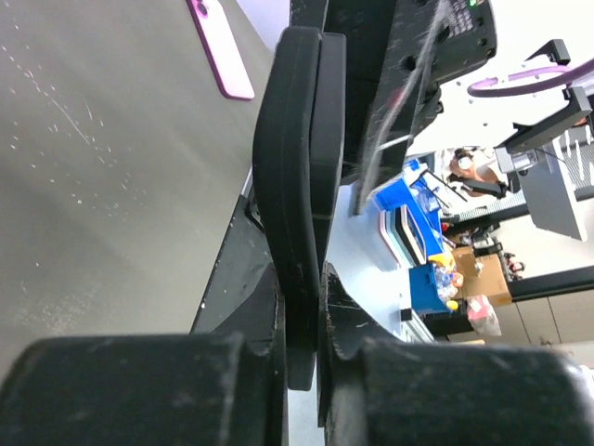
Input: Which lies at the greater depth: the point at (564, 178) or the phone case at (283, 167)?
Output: point at (564, 178)
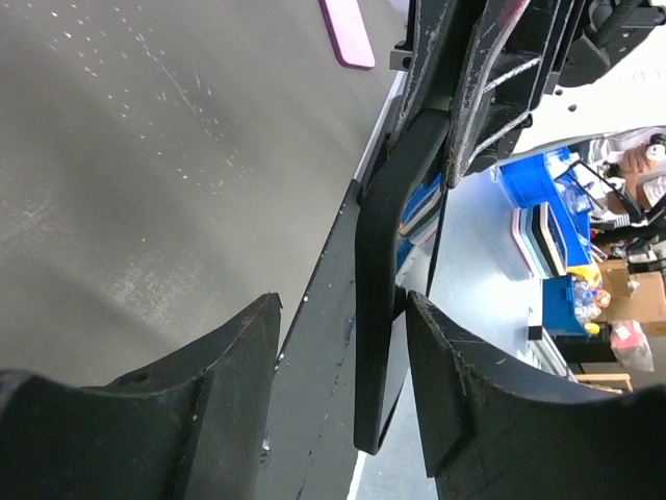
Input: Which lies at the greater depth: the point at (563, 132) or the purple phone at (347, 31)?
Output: purple phone at (347, 31)
